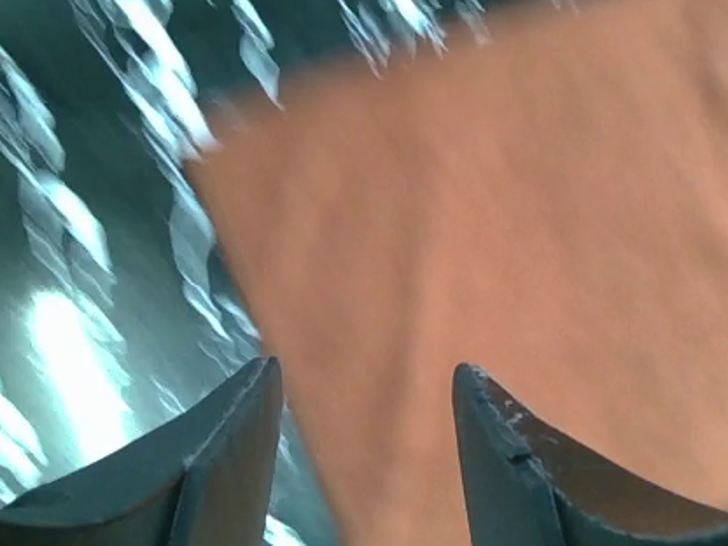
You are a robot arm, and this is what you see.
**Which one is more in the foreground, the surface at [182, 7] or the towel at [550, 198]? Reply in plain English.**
Pretty sure it's the surface at [182, 7].

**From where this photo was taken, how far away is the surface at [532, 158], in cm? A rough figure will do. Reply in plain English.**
31cm.

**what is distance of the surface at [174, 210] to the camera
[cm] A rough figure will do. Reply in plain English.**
Its depth is about 28cm.

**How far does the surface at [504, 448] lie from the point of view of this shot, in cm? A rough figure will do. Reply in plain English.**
It's 10cm away.

